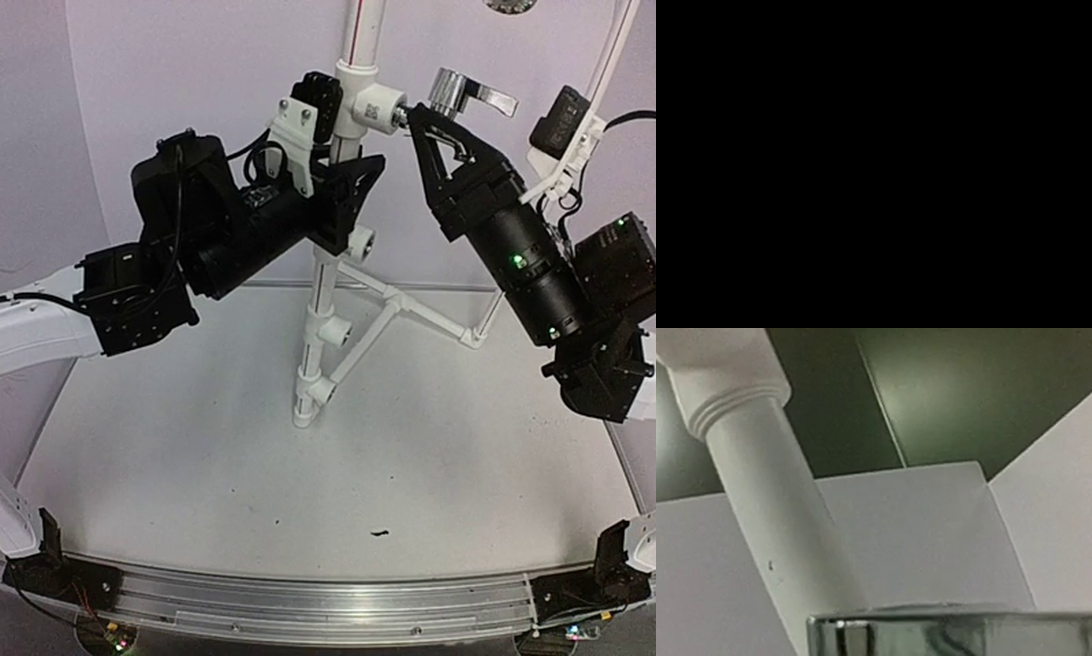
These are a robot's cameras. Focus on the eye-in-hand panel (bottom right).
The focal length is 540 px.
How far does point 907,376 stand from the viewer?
4.315 ft

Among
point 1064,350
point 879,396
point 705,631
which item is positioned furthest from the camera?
point 879,396

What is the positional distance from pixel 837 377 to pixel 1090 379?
2.548ft

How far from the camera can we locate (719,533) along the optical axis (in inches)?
30.14

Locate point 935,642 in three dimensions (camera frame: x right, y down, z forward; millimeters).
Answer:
(8, 19, 66)

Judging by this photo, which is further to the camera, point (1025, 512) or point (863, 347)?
point (863, 347)

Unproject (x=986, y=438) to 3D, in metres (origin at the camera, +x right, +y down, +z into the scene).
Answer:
(0.221, -0.108, 1.057)

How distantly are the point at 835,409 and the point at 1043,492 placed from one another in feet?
2.207

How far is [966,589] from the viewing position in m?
0.877

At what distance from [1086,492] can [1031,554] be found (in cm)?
17.4

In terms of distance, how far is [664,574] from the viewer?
709 mm

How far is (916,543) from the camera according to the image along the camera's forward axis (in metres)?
0.878

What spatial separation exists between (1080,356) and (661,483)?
87.5 cm

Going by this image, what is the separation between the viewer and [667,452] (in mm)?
1164

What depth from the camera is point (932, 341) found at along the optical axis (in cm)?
120.2

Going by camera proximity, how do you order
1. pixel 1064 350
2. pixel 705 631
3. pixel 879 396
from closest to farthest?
pixel 705 631 → pixel 1064 350 → pixel 879 396

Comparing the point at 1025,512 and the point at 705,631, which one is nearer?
the point at 705,631

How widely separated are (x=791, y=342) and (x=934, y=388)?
455 millimetres

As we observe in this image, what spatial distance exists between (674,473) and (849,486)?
1.602 ft

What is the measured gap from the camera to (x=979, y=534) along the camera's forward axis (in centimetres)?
93.5

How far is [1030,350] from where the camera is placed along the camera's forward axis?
92.9cm

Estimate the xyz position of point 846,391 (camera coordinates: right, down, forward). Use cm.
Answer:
(-7.4, -26.6, 142.2)
